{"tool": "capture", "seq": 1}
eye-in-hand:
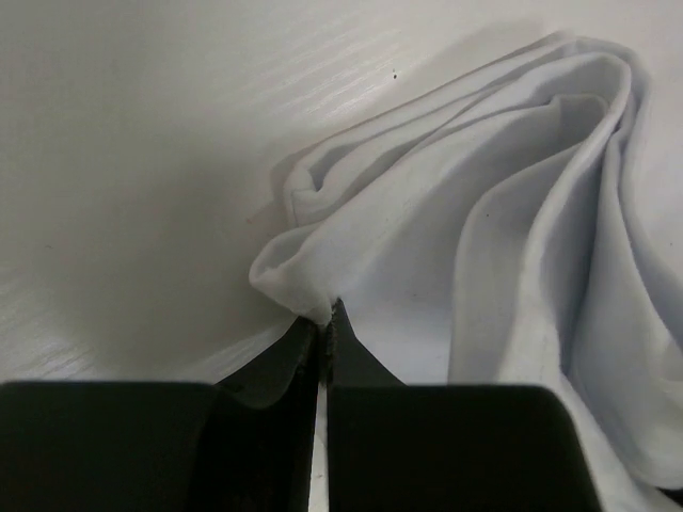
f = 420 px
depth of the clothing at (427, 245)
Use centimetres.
approx. 16.7 cm
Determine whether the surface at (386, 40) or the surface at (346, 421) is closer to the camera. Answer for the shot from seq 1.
the surface at (346, 421)
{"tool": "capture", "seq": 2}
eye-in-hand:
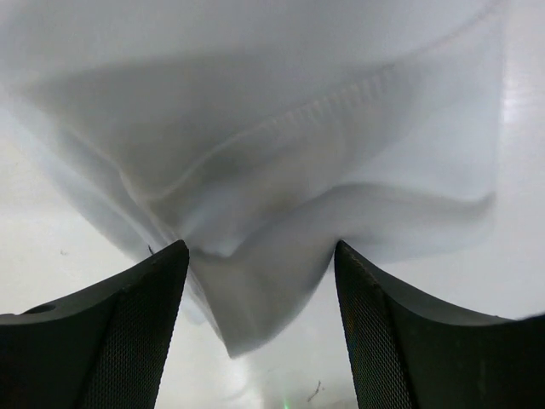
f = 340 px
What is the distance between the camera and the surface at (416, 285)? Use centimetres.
approx. 23.4 cm
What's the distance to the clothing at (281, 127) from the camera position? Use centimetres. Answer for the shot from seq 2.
approx. 14.0 cm
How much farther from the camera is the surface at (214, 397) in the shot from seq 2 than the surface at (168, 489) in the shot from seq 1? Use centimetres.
26.9 cm
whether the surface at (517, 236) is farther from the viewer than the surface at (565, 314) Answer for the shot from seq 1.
no
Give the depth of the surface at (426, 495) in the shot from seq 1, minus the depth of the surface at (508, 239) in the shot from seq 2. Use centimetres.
-18.8 cm
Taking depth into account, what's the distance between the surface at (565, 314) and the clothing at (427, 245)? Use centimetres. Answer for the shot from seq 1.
approx. 12.8 cm
